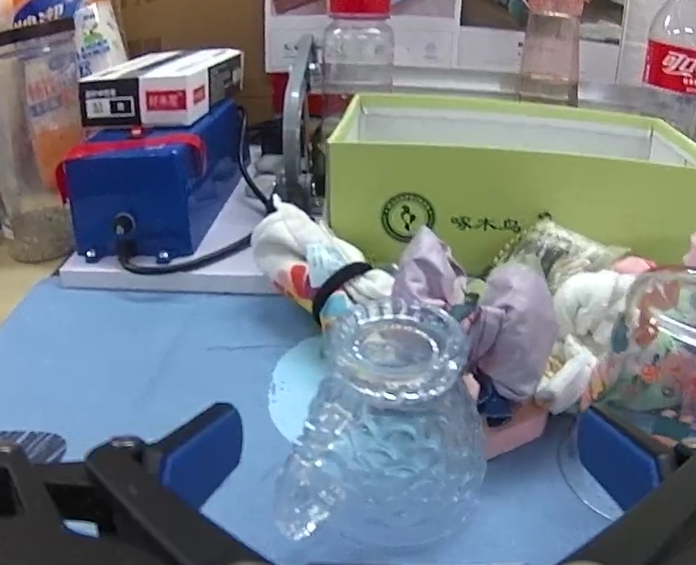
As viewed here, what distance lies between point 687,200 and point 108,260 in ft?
1.383

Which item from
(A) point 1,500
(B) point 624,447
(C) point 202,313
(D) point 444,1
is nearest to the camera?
(A) point 1,500

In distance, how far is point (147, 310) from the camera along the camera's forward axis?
380 mm

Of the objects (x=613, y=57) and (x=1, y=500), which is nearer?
(x=1, y=500)

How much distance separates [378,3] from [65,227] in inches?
13.26

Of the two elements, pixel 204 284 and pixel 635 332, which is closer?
pixel 635 332

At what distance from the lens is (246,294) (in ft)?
1.296

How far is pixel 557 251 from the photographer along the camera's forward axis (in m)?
0.316

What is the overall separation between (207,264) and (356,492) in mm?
238

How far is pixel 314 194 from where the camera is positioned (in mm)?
480

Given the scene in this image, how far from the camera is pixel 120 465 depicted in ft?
0.284

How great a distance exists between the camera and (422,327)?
0.224 meters

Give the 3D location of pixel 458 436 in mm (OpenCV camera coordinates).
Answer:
(43, 61, 217)

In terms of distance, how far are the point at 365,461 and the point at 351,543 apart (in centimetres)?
5.0

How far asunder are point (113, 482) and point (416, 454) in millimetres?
144

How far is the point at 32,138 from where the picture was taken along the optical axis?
412mm

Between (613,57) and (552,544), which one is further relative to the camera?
(613,57)

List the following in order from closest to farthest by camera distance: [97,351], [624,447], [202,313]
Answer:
[624,447] → [97,351] → [202,313]

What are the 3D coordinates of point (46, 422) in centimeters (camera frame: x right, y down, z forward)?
(-17.3, 7.8, 28.3)

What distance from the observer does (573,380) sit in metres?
0.245

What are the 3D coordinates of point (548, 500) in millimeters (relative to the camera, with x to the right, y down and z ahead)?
(90, 102, 238)

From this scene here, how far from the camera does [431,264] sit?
260 mm

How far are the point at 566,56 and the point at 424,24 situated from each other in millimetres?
170
